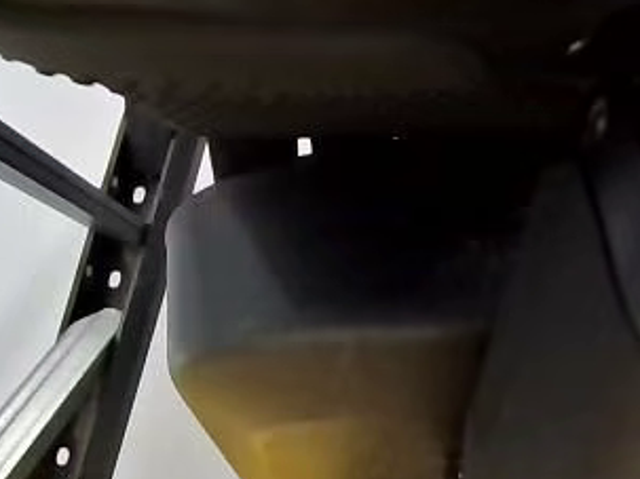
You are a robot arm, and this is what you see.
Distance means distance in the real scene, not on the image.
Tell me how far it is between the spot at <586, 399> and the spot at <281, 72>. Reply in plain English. Going straight from the spot at <586, 399> to the spot at <281, 72> covers 4 centimeters.
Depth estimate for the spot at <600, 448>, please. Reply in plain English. In camera coordinates, the spot at <600, 448> has a depth of 6 centimeters.
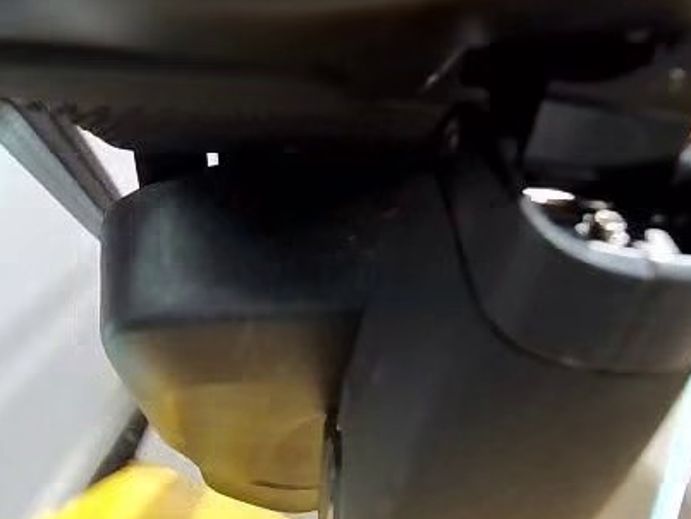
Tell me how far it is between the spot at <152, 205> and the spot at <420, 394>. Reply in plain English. Going straight from the spot at <152, 205> to the spot at <420, 394> covers 5 centimeters.
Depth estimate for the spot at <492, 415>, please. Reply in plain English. In camera coordinates, the spot at <492, 415> has a depth of 7 centimeters.
